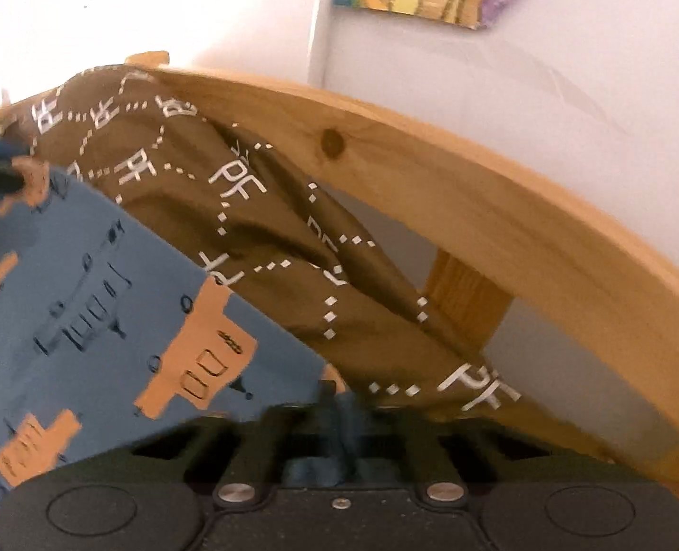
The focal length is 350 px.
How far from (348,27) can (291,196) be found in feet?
0.55

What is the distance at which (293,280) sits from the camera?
18.7 cm

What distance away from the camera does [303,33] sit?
0.901ft

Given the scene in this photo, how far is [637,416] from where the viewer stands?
127 mm

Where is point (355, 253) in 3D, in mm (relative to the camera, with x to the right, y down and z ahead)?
(9, -12, 193)

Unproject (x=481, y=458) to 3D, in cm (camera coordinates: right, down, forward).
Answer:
(3.0, 3.8, 6.3)

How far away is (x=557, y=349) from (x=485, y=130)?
0.14 meters

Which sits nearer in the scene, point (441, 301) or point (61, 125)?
point (441, 301)

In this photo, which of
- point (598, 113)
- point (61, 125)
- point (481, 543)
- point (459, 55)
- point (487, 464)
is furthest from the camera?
point (61, 125)

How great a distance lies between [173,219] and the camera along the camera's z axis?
19.8 centimetres

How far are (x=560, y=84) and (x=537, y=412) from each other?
185 mm

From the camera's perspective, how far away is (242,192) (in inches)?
8.01

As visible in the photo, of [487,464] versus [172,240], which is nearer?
[487,464]

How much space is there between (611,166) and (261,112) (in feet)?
0.76

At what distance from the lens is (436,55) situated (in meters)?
0.21

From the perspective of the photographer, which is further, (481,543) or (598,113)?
(598,113)

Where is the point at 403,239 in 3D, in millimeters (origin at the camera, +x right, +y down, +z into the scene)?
(37, -21, 202)

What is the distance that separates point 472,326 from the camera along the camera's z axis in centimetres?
17.6

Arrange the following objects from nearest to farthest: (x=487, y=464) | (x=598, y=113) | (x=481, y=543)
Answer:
1. (x=481, y=543)
2. (x=487, y=464)
3. (x=598, y=113)

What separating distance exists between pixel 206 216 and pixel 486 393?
7.04 inches

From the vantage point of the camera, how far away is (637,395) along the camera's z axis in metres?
0.13

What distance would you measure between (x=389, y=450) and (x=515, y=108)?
0.681ft

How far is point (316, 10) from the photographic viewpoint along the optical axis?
0.25 m
